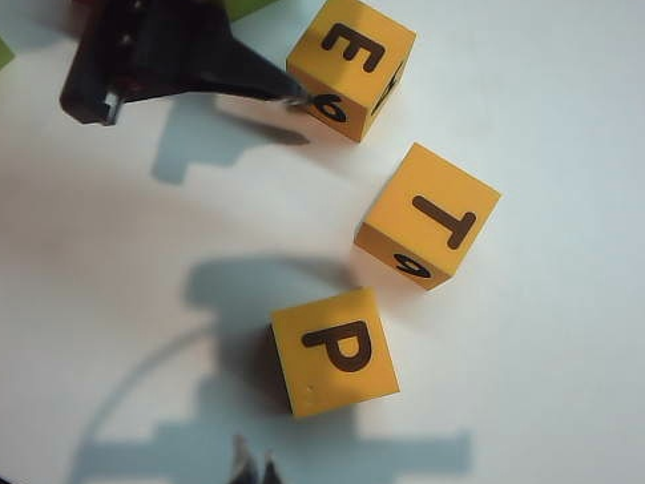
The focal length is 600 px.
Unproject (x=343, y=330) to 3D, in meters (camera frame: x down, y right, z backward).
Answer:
(0.041, 0.010, -0.282)

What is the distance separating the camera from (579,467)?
12.75 inches

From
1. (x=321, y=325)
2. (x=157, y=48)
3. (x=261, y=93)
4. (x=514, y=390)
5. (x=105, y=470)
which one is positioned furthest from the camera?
(x=514, y=390)

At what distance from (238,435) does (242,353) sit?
0.04 metres

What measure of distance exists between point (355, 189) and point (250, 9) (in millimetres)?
128

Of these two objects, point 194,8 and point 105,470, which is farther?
point 105,470

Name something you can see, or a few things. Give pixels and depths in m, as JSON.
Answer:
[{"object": "table", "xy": [587, 430], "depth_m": 0.328}]

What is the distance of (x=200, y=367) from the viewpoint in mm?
323

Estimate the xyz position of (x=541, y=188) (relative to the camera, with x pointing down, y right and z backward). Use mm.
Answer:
(-32, 129, -357)

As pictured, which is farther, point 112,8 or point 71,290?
point 71,290

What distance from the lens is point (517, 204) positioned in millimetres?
354

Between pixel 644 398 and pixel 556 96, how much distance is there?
181 mm

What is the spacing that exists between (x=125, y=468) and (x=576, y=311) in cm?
25.7

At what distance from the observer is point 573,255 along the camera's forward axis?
349mm

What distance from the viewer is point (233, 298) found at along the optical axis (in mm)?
332

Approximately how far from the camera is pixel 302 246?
13.42 inches

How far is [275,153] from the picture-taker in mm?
352

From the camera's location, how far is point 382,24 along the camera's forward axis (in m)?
0.32
